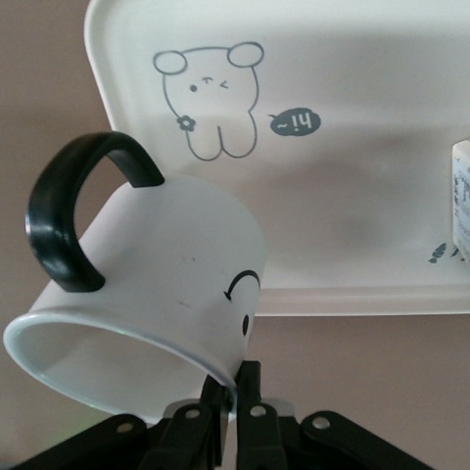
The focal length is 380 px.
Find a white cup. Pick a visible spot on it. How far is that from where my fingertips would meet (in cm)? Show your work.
Where the fingertips would meet: at (235, 382), depth: about 16.4 cm
White cup: at (144, 310), depth: about 12.5 cm
Forward = object depth - fingertip depth = 12.5 - 16.4 = -3.9 cm
Right of the fingertips: about -2.8 cm
Down from the fingertips: about -3.9 cm
Straight-line distance = sqrt(forward^2 + right^2 + down^2) = sqrt((-3.9)^2 + (-2.8)^2 + (-3.9)^2) = 6.2 cm
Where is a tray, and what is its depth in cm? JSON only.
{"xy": [320, 110], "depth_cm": 20.9}
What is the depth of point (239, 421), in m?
0.114
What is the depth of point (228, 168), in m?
0.234
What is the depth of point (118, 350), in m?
0.189
